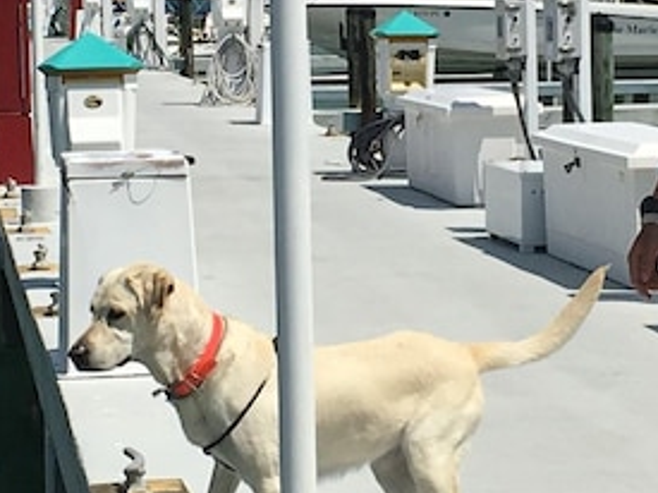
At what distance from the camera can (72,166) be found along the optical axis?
820 centimetres

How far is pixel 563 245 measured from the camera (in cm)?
1199

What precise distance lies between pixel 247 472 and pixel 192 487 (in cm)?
183

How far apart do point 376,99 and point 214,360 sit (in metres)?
17.9

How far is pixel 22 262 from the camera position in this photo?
12.2 metres

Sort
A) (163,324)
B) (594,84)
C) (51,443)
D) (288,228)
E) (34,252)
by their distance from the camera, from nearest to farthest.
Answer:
1. (288,228)
2. (163,324)
3. (51,443)
4. (34,252)
5. (594,84)

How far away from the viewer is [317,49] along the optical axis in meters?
47.9

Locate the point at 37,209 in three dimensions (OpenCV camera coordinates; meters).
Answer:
(-1.94, -0.25, 14.05)

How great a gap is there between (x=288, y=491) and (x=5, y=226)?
9933 millimetres

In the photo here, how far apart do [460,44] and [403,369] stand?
36.2 meters

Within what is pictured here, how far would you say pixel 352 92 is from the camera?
24.5 meters

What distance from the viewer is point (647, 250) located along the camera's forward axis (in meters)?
4.65

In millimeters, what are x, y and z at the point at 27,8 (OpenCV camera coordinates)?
(-2297, -1813, 16075)

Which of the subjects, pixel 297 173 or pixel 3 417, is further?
pixel 3 417

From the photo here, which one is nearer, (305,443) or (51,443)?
(305,443)

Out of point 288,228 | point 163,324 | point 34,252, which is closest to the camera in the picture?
point 288,228

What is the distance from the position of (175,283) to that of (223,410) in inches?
12.9

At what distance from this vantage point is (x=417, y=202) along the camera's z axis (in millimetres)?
15369

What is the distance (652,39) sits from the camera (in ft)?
124

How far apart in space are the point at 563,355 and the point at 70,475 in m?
2.40

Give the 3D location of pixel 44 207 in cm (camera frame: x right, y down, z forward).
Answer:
(-188, -26, 1402)

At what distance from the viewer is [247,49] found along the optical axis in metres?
25.8

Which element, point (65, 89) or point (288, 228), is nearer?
point (288, 228)
